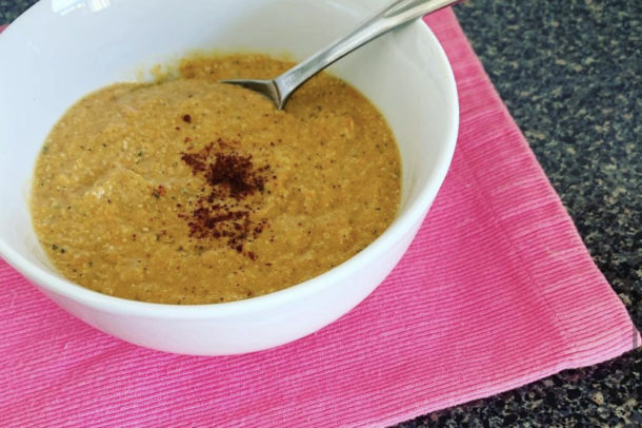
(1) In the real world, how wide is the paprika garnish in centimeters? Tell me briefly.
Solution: Looks like 3.0 cm.
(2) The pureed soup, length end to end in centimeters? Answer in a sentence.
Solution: My estimate is 12.7 cm.
